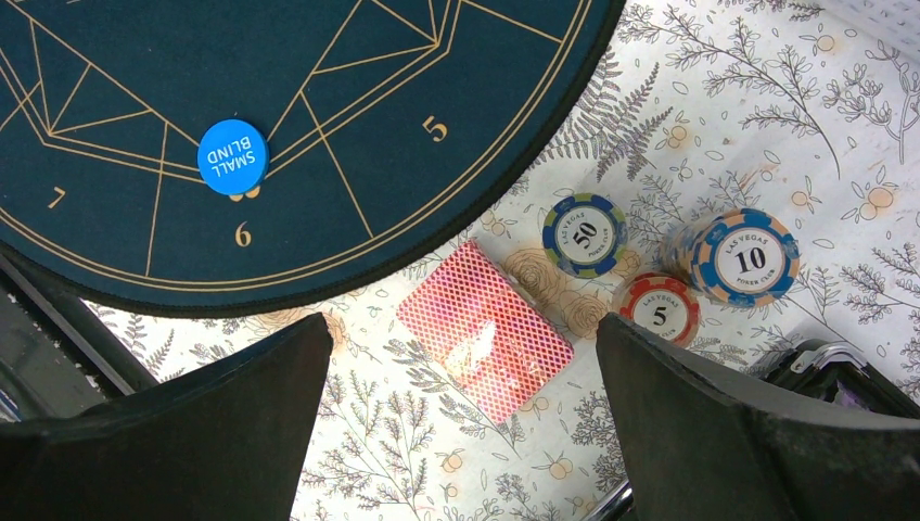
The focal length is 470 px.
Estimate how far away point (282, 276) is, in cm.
31.3
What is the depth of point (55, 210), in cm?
33.7
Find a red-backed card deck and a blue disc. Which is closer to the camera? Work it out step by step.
Red-backed card deck: pixel (499, 347), depth ≈ 27.6 cm
Blue disc: pixel (234, 147), depth ≈ 31.1 cm
Compare the depths: 27.6 < 31.1
Closer: red-backed card deck
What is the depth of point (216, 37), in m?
0.316
